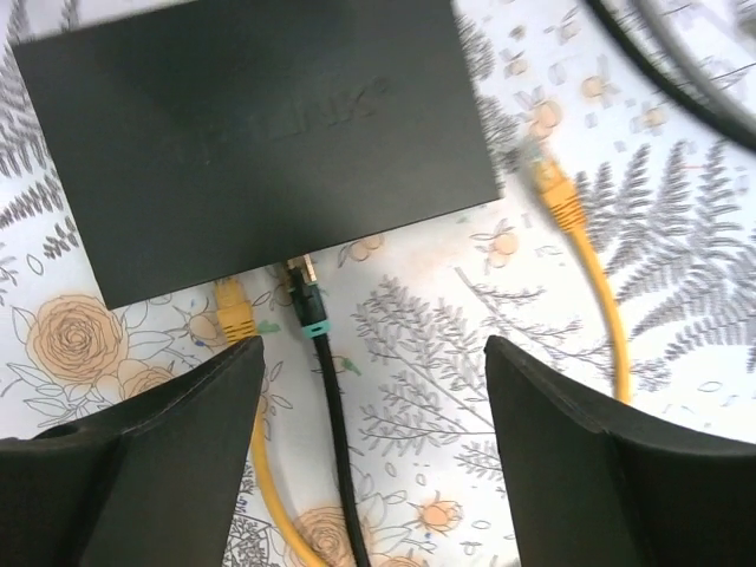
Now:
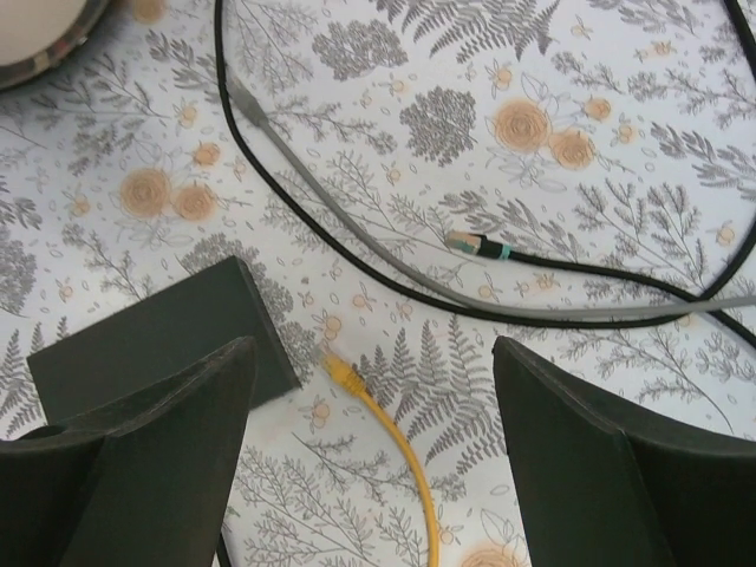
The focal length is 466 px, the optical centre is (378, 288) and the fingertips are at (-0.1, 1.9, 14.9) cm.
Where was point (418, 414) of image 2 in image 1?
[636, 272]
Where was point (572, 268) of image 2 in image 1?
out of view
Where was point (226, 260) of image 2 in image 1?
out of view
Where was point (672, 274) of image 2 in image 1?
out of view
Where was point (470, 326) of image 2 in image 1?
[737, 162]
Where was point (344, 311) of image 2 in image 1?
[567, 98]
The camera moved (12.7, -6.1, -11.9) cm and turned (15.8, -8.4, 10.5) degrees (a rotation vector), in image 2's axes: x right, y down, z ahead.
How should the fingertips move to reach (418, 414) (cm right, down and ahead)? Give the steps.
In image 1: (636, 272)
Lens distortion: small
With the camera's turn undone = (636, 272) rotated by (-15.8, 8.4, -10.5) degrees = (743, 347)
Shift in x = 743 - 418 = 325 px
Pixels from centre = 743 - 378 = 365 px
Depth = (focal length * move right - pixels from centre * move ahead) / shift = (466 * 12.7 - 365 * (-11.9)) / 325 = (5918.2 - (-4343.5)) / 325 = 10261.7 / 325 = 31.6 cm
Right of the camera = (x - centre x) * depth / focal length = (418 - 378) * 31.6 / 466 = 2.7 cm
Down from the camera = (y - centre y) * depth / focal length = (414 - 288) * 31.6 / 466 = 8.5 cm
From the fingertips = (right, down, depth) - fingertips = (2.7, 8.5, 31.6) - (-0.1, 1.9, 14.9) = (2.8, 6.6, 16.7) cm
Between the fingers? no
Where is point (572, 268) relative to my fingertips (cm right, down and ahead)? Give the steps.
In image 1: out of view, so can't triangulate
Estimated depth: about 31.6 cm
Right of the camera = (x - centre x) * depth / focal length = (572 - 378) * 31.6 / 466 = 13.2 cm
Down from the camera = (y - centre y) * depth / focal length = (268 - 288) * 31.6 / 466 = -1.4 cm
From the fingertips = (right, down, depth) - fingertips = (13.2, -1.4, 31.6) - (-0.1, 1.9, 14.9) = (13.3, -3.3, 16.7) cm
Between the fingers? no
